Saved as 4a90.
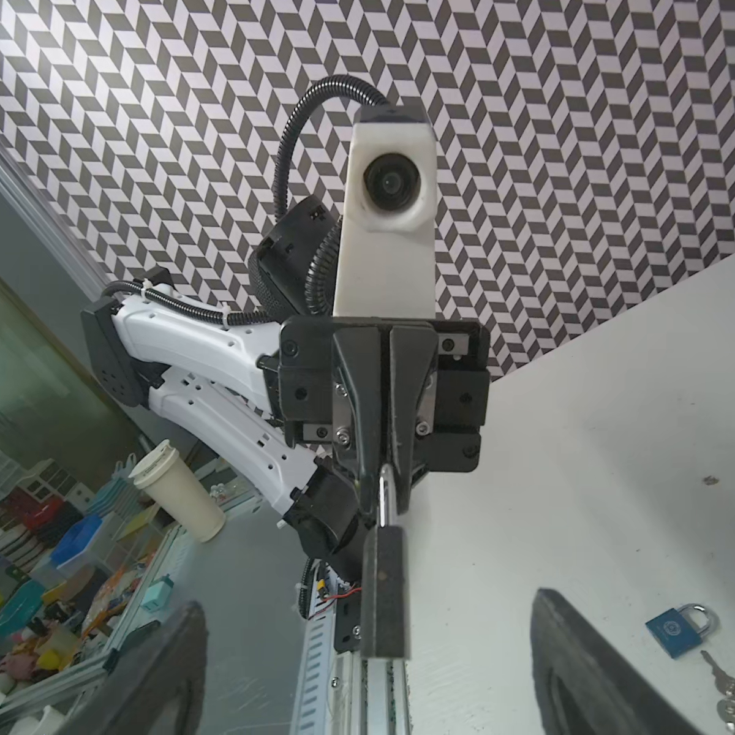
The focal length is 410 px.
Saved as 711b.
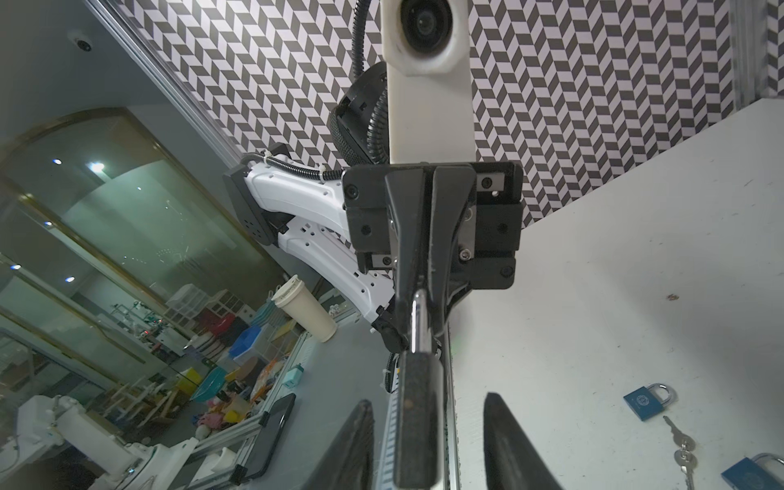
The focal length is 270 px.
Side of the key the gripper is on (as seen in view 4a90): left
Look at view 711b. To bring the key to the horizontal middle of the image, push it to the left.
